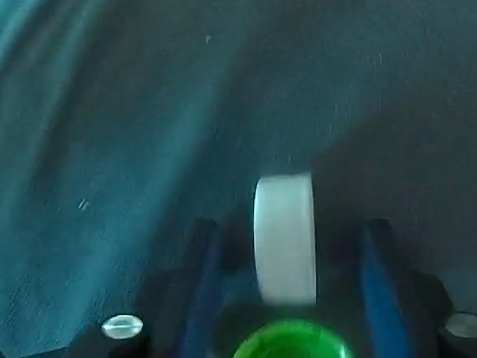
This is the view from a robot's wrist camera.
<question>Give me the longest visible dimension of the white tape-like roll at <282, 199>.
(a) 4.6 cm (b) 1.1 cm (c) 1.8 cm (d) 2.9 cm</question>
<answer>(d) 2.9 cm</answer>
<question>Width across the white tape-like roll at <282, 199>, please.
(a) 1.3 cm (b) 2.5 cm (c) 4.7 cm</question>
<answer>(a) 1.3 cm</answer>
